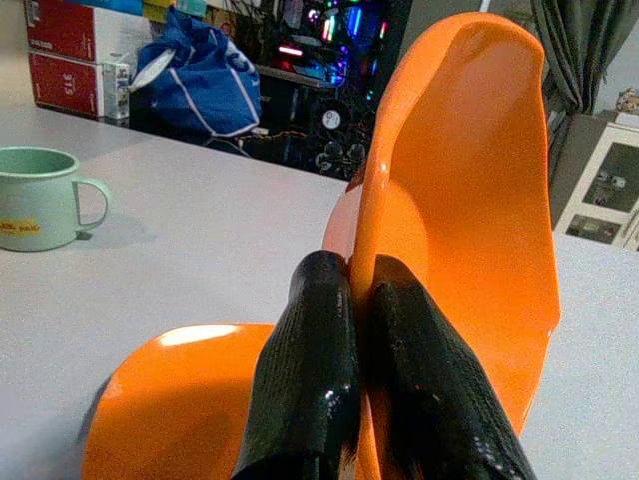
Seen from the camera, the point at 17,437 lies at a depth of 21.3 cm.
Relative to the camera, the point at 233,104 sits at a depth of 86.4 cm.
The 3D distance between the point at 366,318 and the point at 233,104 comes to 86.3 cm.
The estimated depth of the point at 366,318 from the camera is 7.9 cm.
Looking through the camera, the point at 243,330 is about 30.0 cm away.
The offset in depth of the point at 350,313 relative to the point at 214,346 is -21.2 cm.
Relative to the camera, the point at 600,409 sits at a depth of 31.8 cm.
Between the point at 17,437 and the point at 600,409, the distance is 39.3 cm.
